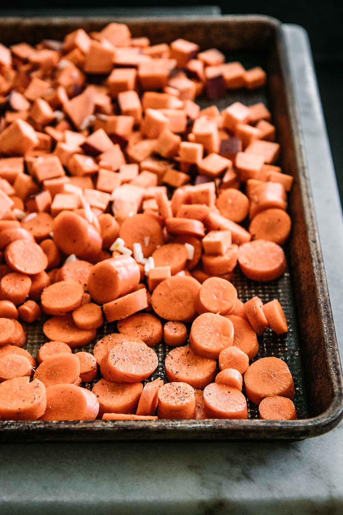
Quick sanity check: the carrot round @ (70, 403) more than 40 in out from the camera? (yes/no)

No

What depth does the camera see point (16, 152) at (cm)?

Roughly 66.2 cm

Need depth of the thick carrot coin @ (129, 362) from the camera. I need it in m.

Roughly 0.503 m

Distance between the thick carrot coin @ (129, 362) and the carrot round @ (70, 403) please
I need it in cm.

Roughly 4.8 cm

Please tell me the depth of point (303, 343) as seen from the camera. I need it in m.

Roughly 0.532 m

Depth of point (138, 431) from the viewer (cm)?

Roughly 44.9 cm

